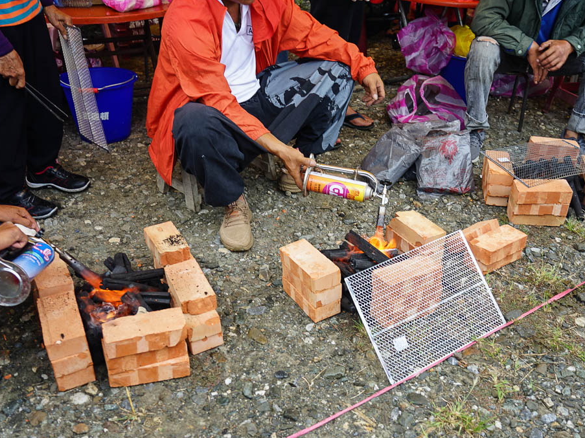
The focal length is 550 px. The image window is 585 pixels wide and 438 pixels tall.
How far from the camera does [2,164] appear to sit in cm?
342

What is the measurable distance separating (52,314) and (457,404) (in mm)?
1788

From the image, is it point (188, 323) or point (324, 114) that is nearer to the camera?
point (188, 323)

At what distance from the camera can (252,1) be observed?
3.15m

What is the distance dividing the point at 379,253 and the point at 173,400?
4.07ft

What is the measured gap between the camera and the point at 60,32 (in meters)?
3.70

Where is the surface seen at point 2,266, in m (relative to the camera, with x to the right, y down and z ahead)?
(-1.14, 0.19, 2.25)

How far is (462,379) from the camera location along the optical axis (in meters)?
2.52

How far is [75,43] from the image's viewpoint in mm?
3897

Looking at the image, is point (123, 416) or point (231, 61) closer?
point (123, 416)

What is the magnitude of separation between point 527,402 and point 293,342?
43.7 inches

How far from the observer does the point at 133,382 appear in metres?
2.47

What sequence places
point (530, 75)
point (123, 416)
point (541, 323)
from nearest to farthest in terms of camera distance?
point (123, 416), point (541, 323), point (530, 75)

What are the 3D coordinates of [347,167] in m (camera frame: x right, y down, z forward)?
(0.43, -0.41, 4.30)

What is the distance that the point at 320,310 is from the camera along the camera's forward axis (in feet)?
9.15

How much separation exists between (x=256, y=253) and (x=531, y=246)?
1742 millimetres

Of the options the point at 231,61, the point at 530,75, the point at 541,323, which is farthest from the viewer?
the point at 530,75

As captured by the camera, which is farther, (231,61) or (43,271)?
(231,61)

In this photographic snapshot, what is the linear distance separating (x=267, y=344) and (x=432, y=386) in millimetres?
810

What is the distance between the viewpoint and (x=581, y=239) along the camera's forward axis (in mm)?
3508

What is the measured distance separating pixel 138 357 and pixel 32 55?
2.11 metres

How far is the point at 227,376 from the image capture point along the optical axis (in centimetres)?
254

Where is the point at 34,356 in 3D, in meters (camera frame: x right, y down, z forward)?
(-1.18, 0.63, 2.61)
